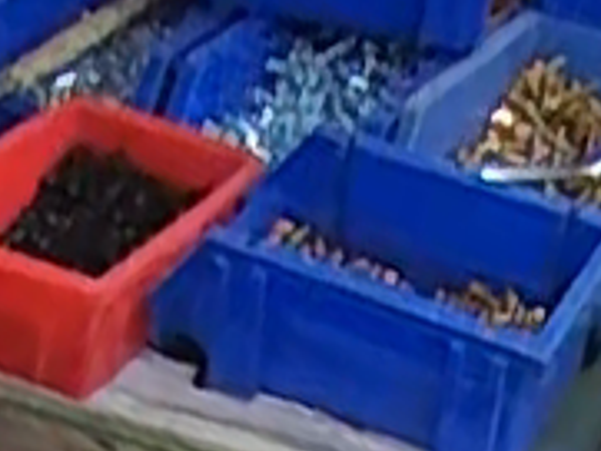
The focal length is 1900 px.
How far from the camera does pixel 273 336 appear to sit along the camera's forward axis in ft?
2.410

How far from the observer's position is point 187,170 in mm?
809

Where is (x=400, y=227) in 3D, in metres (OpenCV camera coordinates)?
(0.041, 0.001, 0.784)

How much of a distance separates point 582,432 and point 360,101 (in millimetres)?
201

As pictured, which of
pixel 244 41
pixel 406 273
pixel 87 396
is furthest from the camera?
pixel 244 41

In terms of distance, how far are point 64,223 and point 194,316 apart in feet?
0.315

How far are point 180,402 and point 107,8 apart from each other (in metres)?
0.263

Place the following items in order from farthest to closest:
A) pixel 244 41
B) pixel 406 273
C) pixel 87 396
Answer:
pixel 244 41 → pixel 406 273 → pixel 87 396

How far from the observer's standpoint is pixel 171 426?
2.334ft

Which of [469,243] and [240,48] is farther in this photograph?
[240,48]

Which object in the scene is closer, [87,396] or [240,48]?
[87,396]

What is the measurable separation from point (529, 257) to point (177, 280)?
137mm

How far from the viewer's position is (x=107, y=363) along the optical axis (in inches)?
28.70

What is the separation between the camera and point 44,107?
2.772ft

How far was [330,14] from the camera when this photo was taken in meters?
0.893

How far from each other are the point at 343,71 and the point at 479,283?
177 mm

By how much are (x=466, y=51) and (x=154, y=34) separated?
16.3cm

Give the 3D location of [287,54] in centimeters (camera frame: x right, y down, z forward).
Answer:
(-0.6, -8.2, 91.3)

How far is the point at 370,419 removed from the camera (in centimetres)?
73.7

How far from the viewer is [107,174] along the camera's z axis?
0.817 metres

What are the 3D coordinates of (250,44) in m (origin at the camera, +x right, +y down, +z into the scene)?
(-0.024, -0.087, 0.915)

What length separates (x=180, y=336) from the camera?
0.750 m
